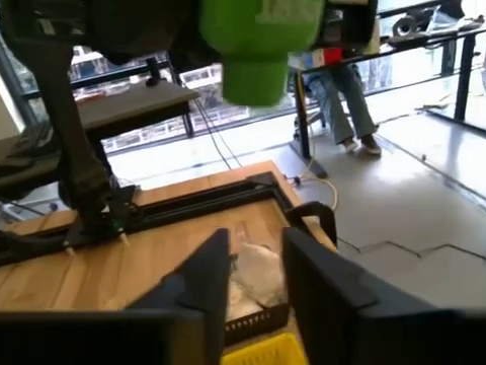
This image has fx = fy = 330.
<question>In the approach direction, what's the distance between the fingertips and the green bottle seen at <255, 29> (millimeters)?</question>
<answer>Around 11 mm.</answer>
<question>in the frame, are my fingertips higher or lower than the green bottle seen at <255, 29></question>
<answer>Lower.</answer>
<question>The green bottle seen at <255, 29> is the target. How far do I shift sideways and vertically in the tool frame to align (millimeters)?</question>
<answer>Left by 3 mm, up by 64 mm.</answer>
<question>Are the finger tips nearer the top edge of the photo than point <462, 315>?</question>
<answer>Yes.</answer>
